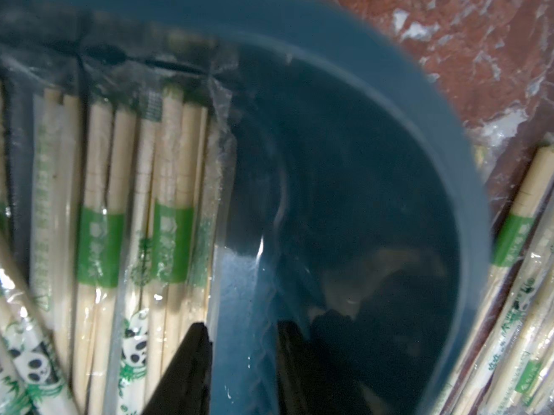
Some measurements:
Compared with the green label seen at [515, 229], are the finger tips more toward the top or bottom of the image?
bottom

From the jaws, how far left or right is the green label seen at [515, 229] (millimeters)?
132 mm right

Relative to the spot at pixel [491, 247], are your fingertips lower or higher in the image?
lower

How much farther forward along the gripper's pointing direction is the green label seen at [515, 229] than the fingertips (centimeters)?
5 cm

